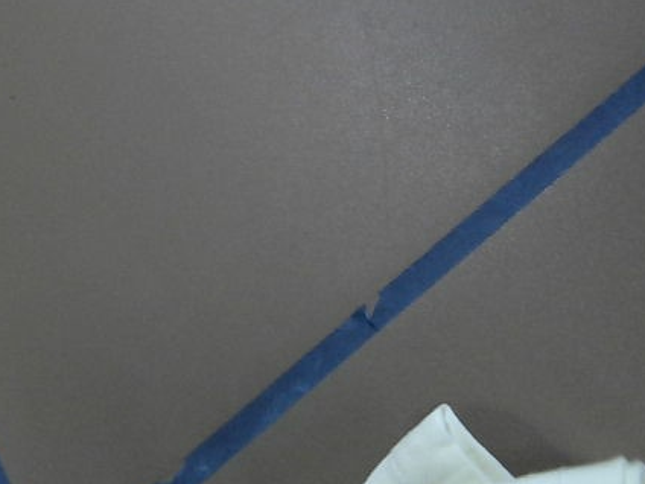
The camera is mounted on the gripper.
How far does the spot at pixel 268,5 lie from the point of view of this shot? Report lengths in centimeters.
About 29.0 centimetres.

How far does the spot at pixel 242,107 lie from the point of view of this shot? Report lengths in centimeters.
About 27.3 centimetres.

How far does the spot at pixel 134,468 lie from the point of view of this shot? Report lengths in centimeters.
About 22.8 centimetres.

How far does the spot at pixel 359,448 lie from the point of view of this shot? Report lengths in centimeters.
About 20.6 centimetres.

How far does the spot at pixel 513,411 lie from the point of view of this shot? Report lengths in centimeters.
About 19.5 centimetres.

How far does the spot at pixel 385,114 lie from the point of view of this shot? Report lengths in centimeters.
About 25.0 centimetres.

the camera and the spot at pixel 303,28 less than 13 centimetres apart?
No.

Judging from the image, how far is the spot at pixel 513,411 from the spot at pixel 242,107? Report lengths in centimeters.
About 15.2 centimetres.

